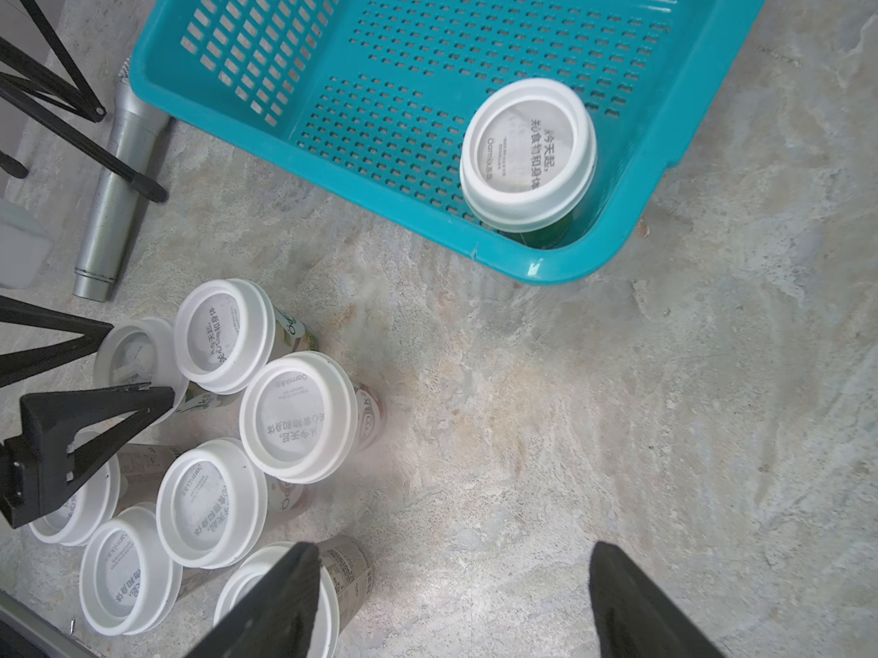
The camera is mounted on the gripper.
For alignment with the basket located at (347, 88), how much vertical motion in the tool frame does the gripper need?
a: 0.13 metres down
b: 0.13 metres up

b

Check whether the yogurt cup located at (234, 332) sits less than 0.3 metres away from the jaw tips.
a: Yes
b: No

a

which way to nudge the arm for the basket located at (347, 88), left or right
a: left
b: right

a

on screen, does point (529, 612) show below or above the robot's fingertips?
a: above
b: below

b

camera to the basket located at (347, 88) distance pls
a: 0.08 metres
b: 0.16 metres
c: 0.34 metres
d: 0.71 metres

c

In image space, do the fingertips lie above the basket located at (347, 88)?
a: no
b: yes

a

